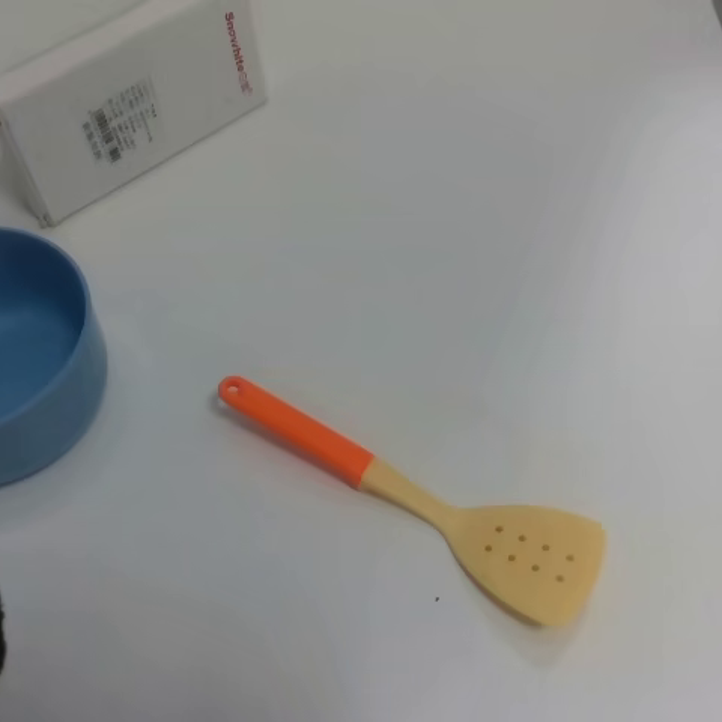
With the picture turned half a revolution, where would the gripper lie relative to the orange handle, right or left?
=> Left.
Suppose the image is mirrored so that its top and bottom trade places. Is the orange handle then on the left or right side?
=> Left.
